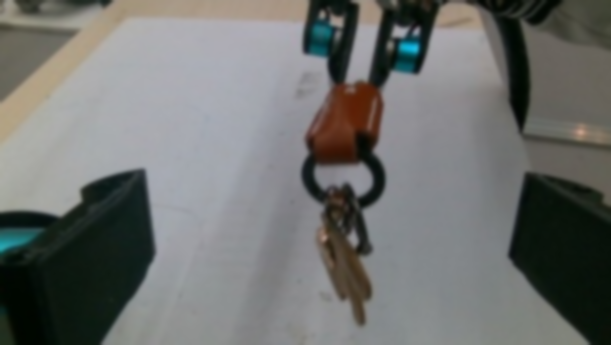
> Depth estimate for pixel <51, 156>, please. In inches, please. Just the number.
14.0
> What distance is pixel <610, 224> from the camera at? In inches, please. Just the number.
2.8
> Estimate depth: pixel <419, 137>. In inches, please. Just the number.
14.0
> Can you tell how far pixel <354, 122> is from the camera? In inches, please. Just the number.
4.6
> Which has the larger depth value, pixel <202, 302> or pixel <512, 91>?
pixel <512, 91>
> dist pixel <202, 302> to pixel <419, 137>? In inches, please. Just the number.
9.3
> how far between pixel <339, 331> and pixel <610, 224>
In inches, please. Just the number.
7.8
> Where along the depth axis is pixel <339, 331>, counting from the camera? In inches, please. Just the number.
9.6
